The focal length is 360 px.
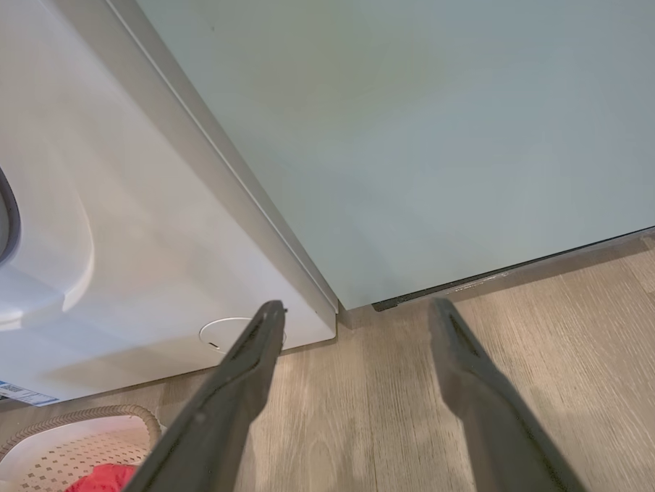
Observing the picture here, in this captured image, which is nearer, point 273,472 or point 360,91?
point 360,91

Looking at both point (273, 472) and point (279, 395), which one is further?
point (279, 395)

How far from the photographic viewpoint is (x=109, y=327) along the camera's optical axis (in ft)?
1.46

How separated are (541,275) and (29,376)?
2.549ft

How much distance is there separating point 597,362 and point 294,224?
37.7 cm

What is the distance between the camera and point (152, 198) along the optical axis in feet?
0.96

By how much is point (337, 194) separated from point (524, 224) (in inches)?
7.89

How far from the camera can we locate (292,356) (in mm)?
540

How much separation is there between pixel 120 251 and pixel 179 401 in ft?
1.13

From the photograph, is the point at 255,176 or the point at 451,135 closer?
the point at 451,135

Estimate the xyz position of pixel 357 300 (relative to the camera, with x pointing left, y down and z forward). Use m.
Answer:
(-0.038, 0.068, 0.435)

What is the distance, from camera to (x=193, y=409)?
0.07 m

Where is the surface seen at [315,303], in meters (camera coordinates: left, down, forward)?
(0.015, 0.074, 0.446)

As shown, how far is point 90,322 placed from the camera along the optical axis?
0.43 metres

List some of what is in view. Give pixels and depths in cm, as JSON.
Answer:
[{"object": "small round hatch", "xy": [224, 332], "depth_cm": 47.1}, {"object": "blue-and-white label", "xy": [9, 389], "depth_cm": 59.4}, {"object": "washing machine", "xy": [129, 230], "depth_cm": 32.0}]

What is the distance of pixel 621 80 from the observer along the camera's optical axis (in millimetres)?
239

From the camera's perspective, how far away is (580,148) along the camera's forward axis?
28.3 centimetres

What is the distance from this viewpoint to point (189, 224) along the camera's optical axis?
31.7 centimetres
